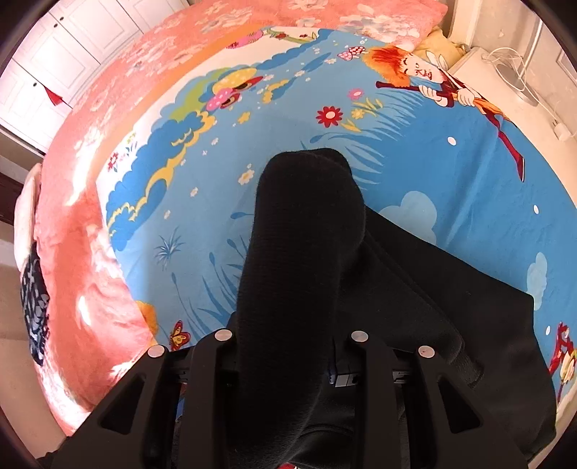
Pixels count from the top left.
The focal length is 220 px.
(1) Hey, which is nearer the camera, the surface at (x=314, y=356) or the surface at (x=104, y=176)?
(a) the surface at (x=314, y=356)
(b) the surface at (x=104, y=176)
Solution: a
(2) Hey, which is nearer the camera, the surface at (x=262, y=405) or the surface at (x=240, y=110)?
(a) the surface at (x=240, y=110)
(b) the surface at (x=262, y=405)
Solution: b
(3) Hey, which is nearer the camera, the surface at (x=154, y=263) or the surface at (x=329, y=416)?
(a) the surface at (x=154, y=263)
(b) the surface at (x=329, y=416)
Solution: b
